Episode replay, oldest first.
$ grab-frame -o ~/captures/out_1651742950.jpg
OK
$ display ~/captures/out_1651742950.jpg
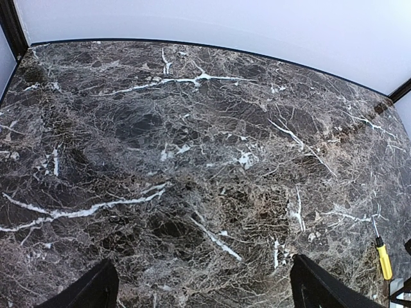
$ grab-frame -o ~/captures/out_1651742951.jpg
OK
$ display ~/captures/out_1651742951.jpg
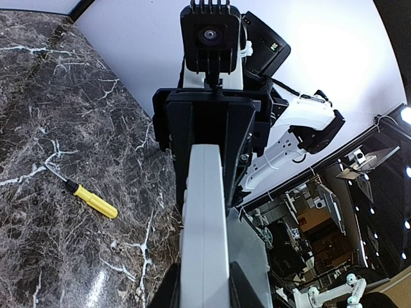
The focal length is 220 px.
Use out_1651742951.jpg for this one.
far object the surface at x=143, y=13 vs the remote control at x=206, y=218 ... The surface at x=143, y=13
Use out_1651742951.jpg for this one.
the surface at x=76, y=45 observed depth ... 50 cm
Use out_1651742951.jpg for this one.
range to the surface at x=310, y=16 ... 57 cm
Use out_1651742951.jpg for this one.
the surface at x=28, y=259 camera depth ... 18 cm
